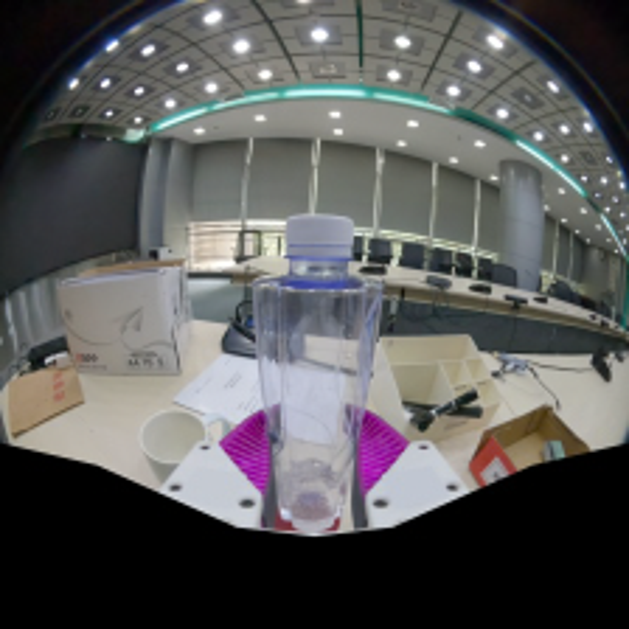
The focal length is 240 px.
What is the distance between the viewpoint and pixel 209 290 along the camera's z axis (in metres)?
4.14

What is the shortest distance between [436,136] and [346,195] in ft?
7.57

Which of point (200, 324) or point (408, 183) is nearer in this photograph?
point (200, 324)

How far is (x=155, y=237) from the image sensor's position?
3743 millimetres

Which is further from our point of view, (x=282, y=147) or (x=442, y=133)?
(x=282, y=147)

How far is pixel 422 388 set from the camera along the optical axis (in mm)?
410

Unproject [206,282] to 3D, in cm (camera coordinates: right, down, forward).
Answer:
(-225.6, -63.6, 467.5)

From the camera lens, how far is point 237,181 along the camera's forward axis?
4423 millimetres

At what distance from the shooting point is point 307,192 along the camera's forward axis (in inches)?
181.18

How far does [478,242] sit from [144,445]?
677.3 centimetres

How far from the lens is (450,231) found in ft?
16.28

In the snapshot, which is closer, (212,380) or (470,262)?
(212,380)

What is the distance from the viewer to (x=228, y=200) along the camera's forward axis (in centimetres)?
457.1

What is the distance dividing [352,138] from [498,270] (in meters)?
3.65

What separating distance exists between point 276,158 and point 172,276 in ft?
16.38

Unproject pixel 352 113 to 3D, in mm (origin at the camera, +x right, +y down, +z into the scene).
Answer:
(567, -3112, 2827)

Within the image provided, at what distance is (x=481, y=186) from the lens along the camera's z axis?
448.0 centimetres

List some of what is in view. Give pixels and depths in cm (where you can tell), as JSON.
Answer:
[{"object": "clear plastic water bottle", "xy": [315, 366]}, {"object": "light table", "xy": [85, 422]}, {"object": "small open box", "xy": [442, 372], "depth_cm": 38.4}, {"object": "white cup", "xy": [175, 439], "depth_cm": 23.4}, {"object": "orange-edged box", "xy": [529, 445]}, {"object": "white cardboard box", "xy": [124, 315], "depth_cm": 36.8}]
